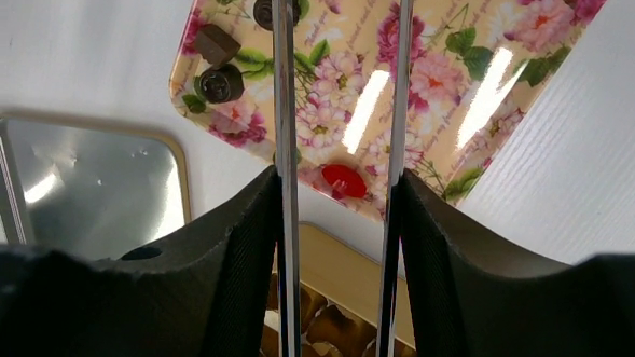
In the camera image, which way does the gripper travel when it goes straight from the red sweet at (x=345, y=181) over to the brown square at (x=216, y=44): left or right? left
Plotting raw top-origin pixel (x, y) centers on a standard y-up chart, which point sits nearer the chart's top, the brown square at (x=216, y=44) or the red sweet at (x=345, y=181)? the red sweet
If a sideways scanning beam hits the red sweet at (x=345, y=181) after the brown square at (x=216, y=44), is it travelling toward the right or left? right
